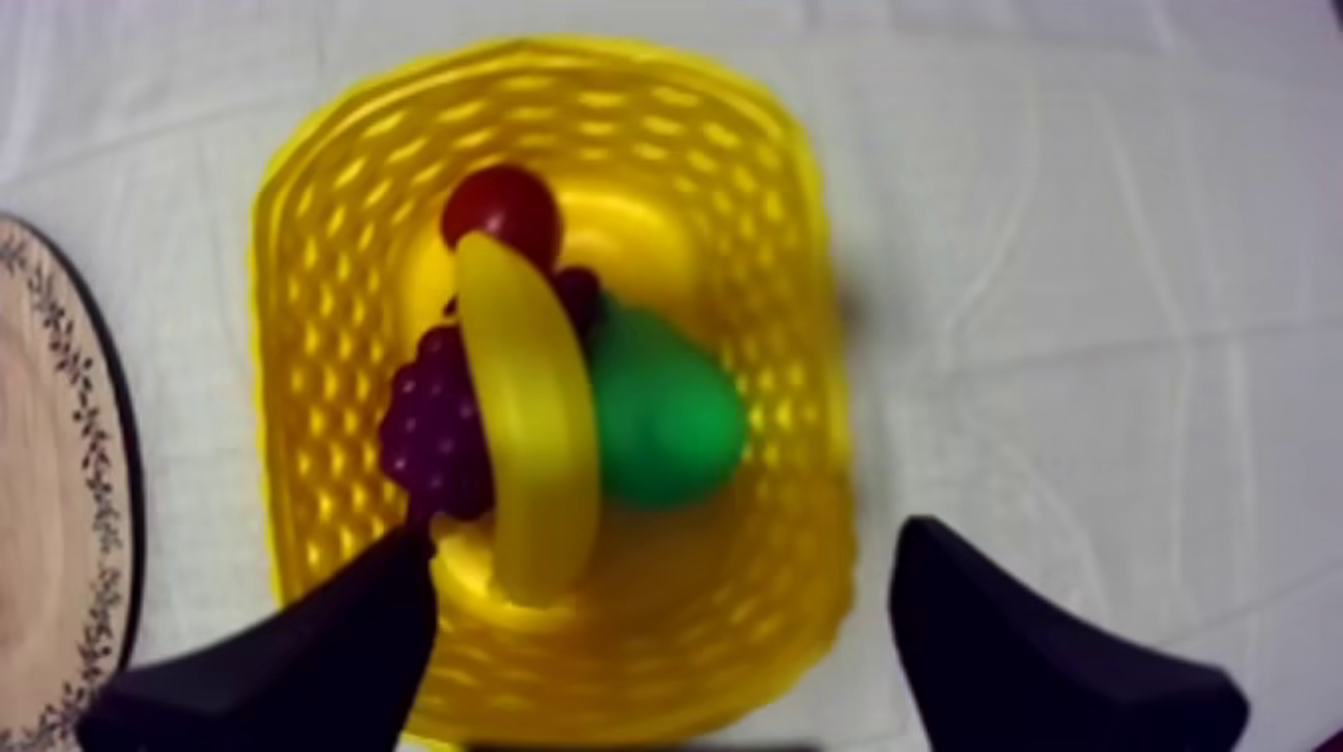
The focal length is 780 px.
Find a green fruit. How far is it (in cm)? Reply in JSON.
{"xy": [664, 393], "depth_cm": 27.4}
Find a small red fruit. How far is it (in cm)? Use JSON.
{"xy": [500, 203], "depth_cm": 28.4}
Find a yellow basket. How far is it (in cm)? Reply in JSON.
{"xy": [696, 623], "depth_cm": 27.5}
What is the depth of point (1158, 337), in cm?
36.0
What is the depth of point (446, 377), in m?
0.271
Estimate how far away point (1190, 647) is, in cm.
35.2
